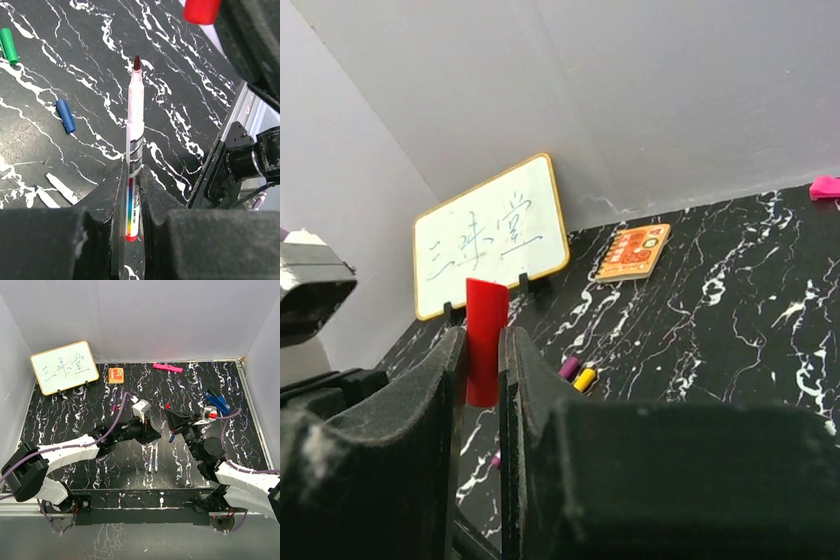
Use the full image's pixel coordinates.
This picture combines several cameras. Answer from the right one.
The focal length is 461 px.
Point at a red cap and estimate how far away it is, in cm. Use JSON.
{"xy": [484, 339], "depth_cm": 14.1}
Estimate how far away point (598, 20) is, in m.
0.558
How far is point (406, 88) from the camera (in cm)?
80.4
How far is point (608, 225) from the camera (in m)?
0.734
